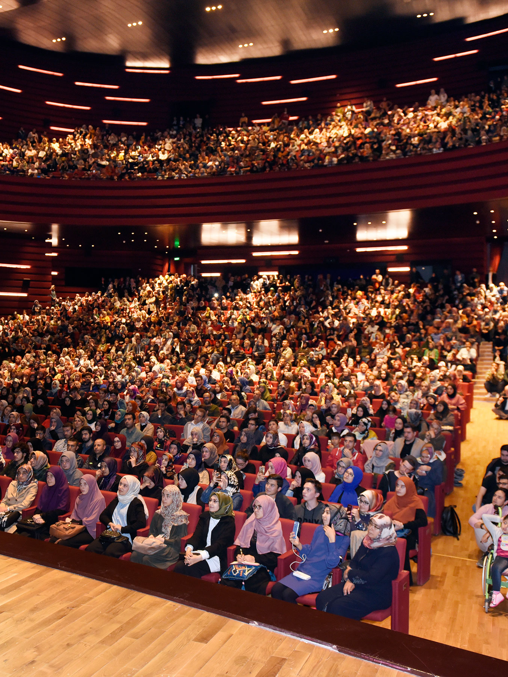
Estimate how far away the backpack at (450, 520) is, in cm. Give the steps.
Opposite edges: (451, 505), (450, 535)
Real size ≈ 27.4 cm
Size in the image = √((451 - 450)² + (535 - 505)²) = 30 px
Focal length ≈ 640 px
Depth = focal length · real size / size in the image = 640 · 27.4 / 30 = 584.5 cm
